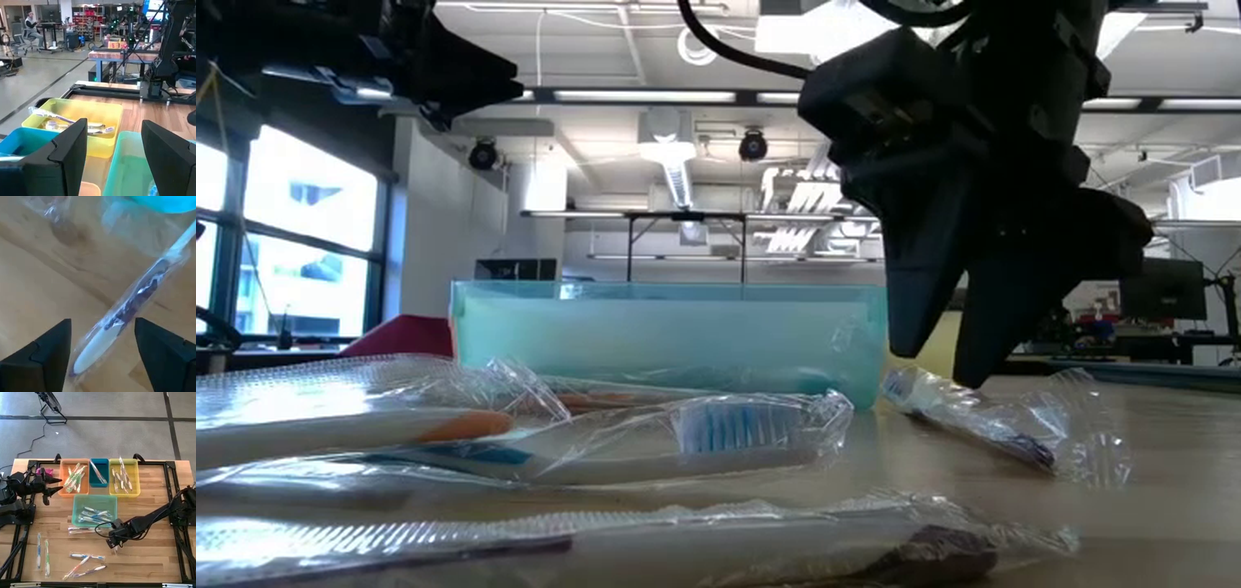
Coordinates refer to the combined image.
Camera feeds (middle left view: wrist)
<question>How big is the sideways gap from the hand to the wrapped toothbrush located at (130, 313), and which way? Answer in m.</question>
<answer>0.018m right, more or less.</answer>
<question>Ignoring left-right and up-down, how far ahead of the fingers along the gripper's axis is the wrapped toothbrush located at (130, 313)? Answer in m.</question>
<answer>The wrapped toothbrush located at (130, 313): 0.017m.</answer>
